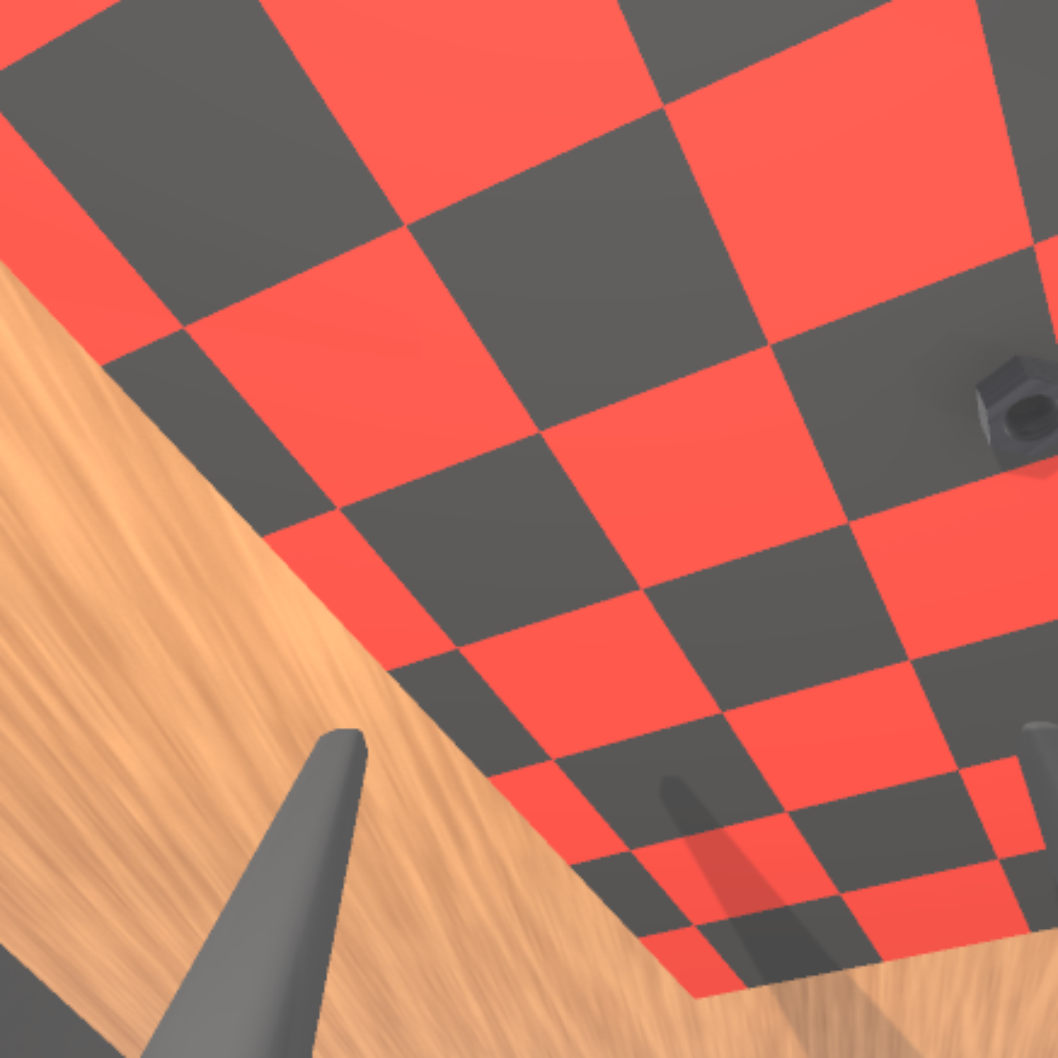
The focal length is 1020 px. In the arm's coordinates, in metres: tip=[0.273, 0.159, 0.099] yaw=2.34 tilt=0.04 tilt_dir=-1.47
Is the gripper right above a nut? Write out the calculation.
Nut: at (1035, 422)
Going straight down, the gripper lands at: (683, 473)
Gap right in the image: about 0.053 m
Gap up in the image: about 0.013 m
Image right, in the arm's axes = (cos(yaw), sin(yaw)) = (cos(2.34), sin(2.34)) = (-0.696, 0.718)
Image up, in the arm's axes = (-sin(yaw), cos(yaw)) = (-0.718, -0.696)
Move = gap right * image right + gap up * image up = 0.053 * (-0.696, 0.718) + 0.013 * (-0.718, -0.696) = (-0.046, 0.029) m
Goal = tip + move = (0.273, 0.159) + (-0.046, 0.029) = (0.227, 0.188) m
Distance to move = sqrt((-0.046)^2 + 0.029^2) = 0.054 m
Lined up (within 0.02 m)? 0.054 >= 0.02, so no
